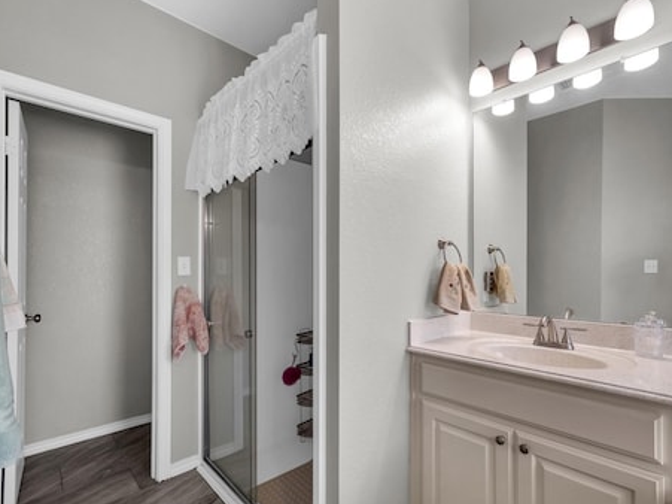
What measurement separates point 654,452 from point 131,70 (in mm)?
2758

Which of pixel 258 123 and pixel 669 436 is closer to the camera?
pixel 669 436

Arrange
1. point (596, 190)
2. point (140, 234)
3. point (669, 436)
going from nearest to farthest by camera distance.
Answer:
point (669, 436) < point (596, 190) < point (140, 234)

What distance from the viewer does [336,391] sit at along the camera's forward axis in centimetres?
121

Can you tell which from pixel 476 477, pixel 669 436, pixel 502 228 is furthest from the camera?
pixel 502 228

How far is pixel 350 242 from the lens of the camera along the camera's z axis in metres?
1.25

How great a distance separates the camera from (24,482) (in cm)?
204

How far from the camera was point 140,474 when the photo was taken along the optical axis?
2.10 m

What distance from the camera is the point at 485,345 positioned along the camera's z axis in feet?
4.88

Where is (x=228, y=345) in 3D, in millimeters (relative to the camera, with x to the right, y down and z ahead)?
(-620, 552, 2090)

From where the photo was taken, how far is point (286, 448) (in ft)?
6.65

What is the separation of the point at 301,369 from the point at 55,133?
2.32 meters

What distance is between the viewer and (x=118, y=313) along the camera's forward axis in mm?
2755

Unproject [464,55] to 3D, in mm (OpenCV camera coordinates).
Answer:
(693, -1042, 1889)

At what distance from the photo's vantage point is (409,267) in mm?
1485

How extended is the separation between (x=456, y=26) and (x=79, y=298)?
2971 mm

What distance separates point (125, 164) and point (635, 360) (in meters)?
3.26

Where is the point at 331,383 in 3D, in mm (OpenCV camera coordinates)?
(-11, 470, 1236)

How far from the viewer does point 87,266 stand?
2.64 meters

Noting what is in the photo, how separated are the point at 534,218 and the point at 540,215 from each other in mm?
29

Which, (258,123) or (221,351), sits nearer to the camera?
(258,123)

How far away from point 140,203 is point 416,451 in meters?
2.62

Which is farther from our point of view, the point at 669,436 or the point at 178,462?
the point at 178,462
